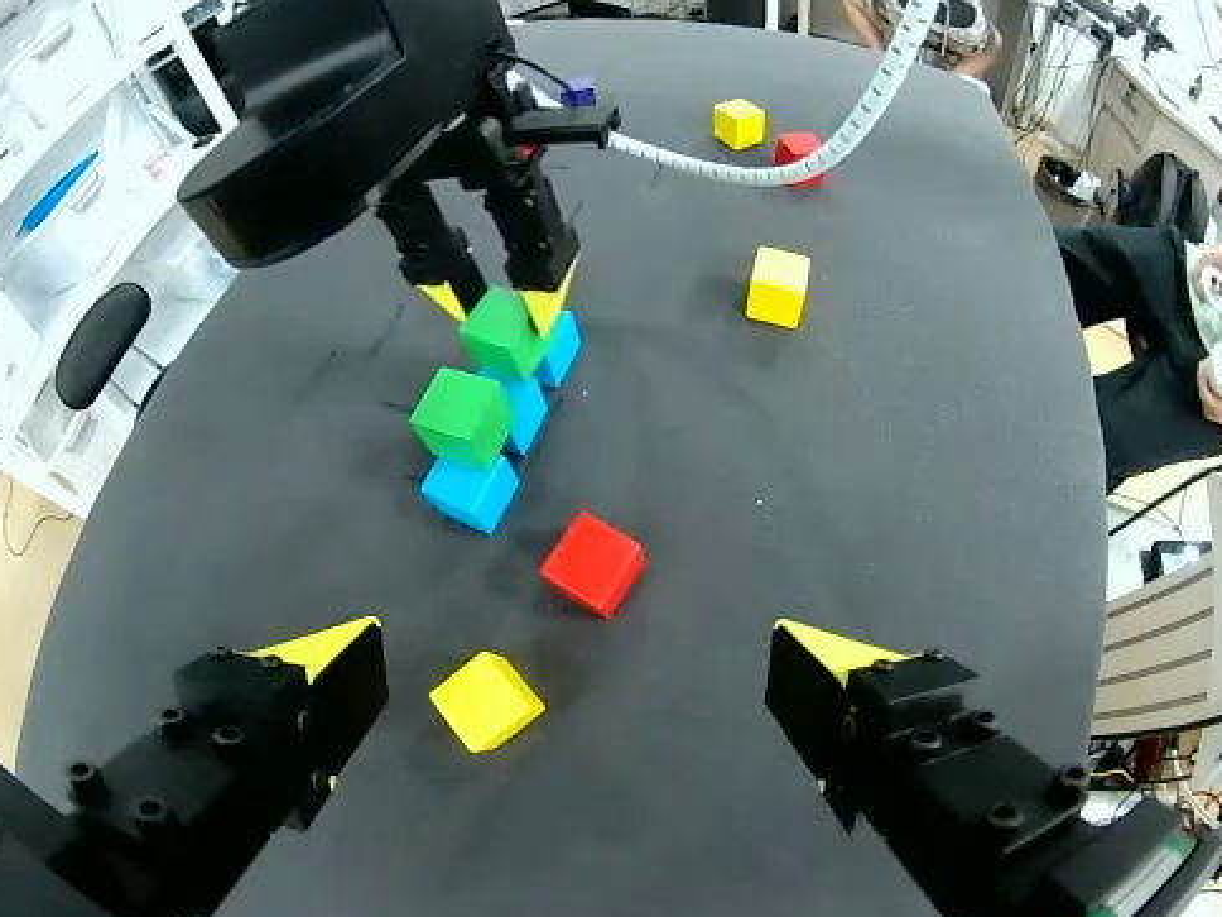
Input: Depth comparison between the small matt blue cube seen at (475, 496) and the yellow cube seen at (486, 701): which is farther? Use a full sentence.
Output: Between the yellow cube seen at (486, 701) and the small matt blue cube seen at (475, 496), the one that lies farther from the camera is the small matt blue cube.
Input: will need to grip the red cube seen at (592, 562), how wide is it
Use a full sentence.
Output: A gripper closing on the red cube seen at (592, 562) needs an opening of about 3.3cm.
Input: Checking: how far is the red cube seen at (592, 562) from my camera right now? Use a full sentence.
Output: The picture puts the red cube seen at (592, 562) at a depth of 20.6cm.
